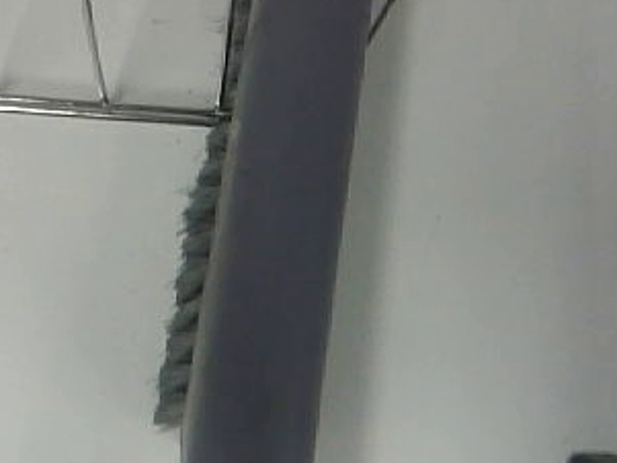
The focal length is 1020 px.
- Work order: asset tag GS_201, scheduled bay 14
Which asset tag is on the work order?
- The asset tag is GS_201.
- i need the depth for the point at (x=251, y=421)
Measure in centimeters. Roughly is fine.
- 24 centimetres
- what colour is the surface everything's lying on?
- The surface is a pale greyish white.
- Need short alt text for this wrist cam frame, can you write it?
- A long dark bar lies over a twisted rope-like strand and metal wires on a pale surface.
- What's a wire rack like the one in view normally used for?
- It's normally used to hold or drain items while letting air get around them.
